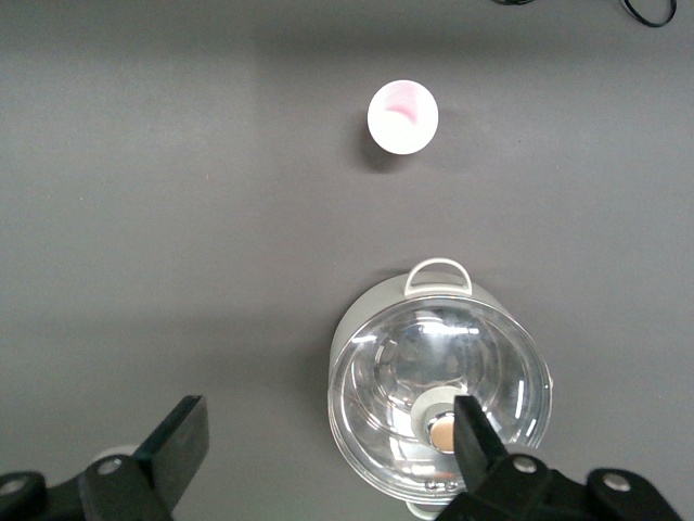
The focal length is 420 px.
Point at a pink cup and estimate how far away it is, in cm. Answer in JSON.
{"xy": [405, 118], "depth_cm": 52.4}
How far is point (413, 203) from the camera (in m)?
0.548
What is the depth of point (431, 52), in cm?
52.0
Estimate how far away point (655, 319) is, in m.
0.571
